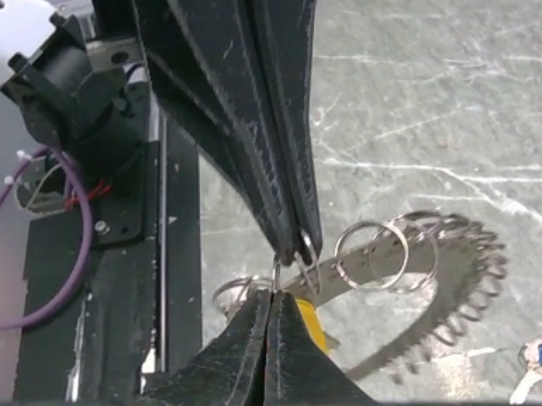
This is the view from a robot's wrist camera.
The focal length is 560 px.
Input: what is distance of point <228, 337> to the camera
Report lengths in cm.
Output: 10.8 cm
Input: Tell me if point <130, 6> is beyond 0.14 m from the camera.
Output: Yes
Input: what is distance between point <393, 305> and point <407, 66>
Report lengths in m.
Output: 0.254 m
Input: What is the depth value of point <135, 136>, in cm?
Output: 54.2 cm
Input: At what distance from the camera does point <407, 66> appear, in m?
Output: 0.548 m
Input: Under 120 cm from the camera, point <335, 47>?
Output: Yes
